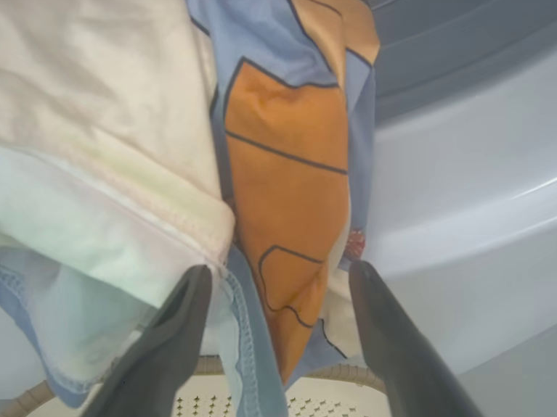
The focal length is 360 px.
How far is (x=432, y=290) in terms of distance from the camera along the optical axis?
191 mm

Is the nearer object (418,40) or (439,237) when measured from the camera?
(418,40)

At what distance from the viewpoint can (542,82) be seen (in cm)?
12.3

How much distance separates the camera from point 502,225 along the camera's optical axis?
0.520 feet

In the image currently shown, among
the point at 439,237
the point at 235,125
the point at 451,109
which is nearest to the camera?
the point at 235,125

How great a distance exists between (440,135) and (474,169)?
0.028m

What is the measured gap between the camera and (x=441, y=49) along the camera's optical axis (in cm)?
10.7

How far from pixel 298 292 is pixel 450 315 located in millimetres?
166

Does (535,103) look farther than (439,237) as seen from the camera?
No

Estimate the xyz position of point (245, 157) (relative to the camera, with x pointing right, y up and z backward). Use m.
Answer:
(-0.010, 0.014, -0.101)

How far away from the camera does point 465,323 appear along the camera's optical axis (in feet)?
0.813

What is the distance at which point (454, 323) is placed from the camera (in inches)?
9.46

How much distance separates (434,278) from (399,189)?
5.8 centimetres

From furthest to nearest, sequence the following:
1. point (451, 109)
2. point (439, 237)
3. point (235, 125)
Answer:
1. point (439, 237)
2. point (451, 109)
3. point (235, 125)

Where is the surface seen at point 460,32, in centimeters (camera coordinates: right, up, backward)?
(5.4, 5.3, -10.3)

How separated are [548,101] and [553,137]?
0.019m

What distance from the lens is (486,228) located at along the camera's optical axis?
16.1cm

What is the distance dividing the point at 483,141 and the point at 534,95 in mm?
24

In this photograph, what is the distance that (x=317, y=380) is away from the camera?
0.250 meters

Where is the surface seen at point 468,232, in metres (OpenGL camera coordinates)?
(0.088, -0.011, -0.163)

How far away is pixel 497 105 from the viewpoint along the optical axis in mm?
129

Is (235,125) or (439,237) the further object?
(439,237)

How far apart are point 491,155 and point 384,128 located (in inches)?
2.10
